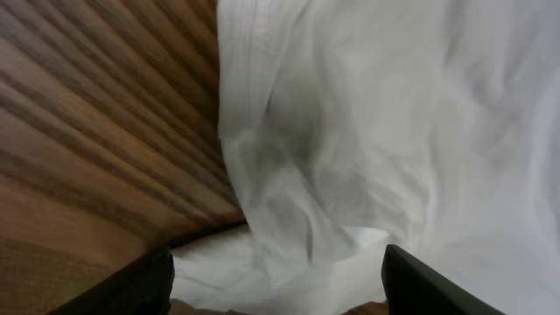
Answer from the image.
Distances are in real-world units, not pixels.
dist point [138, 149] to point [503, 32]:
17.0 centimetres
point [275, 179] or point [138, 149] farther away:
point [275, 179]
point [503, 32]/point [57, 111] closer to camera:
point [57, 111]
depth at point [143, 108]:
10.0 centimetres
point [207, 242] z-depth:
14.4 centimetres
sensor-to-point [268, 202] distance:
14.0 centimetres
